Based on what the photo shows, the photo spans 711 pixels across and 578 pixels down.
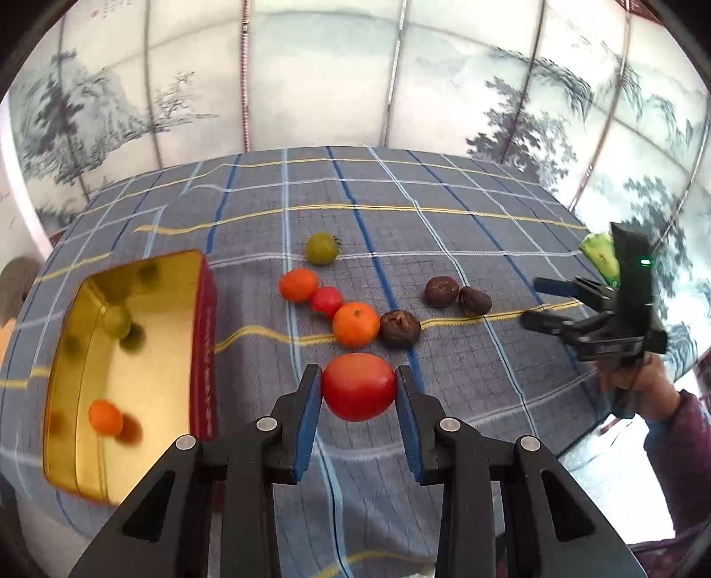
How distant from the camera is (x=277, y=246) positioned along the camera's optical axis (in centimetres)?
30.7

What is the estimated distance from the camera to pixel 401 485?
0.167 metres

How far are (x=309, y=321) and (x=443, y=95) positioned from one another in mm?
953

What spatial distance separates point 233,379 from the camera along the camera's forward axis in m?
0.197

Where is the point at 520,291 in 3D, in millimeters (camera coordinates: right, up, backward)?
(220, 14, -319)

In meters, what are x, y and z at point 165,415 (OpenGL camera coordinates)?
(-0.164, -0.098, -0.178)

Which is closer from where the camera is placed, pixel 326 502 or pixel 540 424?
pixel 326 502

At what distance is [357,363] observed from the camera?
112 mm

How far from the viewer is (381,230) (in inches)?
14.41

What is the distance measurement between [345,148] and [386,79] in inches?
16.54

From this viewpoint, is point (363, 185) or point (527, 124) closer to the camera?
point (363, 185)

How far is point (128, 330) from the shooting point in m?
0.207

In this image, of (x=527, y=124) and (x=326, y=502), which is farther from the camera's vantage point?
(x=527, y=124)

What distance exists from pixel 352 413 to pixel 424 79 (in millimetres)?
1028

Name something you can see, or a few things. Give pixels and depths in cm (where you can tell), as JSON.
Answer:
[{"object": "painted folding screen", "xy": [399, 80], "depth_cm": 70.3}, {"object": "green fruit", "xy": [321, 247], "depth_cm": 28.8}, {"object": "checked tablecloth", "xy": [445, 355], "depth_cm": 24.6}, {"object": "red tomato", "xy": [357, 386], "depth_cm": 10.7}, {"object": "green packet", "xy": [601, 254]}]

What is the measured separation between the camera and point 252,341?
21.2 centimetres

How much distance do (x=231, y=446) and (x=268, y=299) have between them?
0.210 meters

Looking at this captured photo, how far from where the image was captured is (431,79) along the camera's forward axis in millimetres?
690
